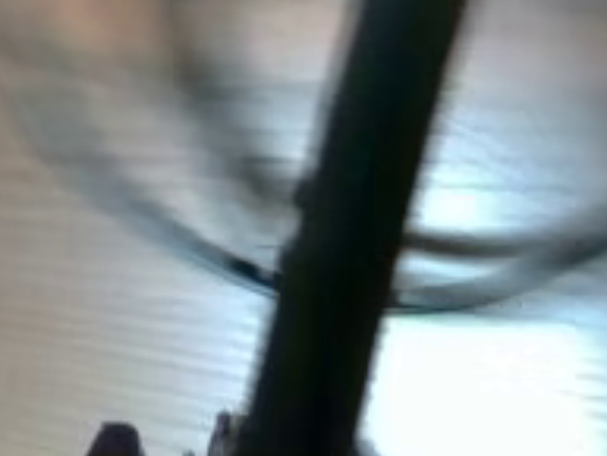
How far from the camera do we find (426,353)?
0.20 meters

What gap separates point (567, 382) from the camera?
0.631 feet

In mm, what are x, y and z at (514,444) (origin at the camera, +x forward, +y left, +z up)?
(201, -38, -40)

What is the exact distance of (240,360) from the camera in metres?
0.21

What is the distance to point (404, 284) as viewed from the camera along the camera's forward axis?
195 mm

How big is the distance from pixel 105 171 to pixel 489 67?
0.265 feet

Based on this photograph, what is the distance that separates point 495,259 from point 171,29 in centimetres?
7.2

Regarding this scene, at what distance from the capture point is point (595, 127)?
0.17 m

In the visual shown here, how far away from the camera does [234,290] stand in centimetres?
20.9

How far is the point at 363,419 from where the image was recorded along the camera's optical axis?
0.691 feet

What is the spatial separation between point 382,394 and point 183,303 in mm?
44

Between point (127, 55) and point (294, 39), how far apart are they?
0.04 metres

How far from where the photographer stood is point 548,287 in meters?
0.19

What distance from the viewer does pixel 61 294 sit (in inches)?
8.86

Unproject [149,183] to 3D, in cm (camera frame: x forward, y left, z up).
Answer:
(20.5, 3.2, 0.9)

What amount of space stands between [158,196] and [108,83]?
2.5 centimetres

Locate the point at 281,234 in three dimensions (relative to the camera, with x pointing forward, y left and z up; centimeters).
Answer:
(20.0, 0.5, -0.1)
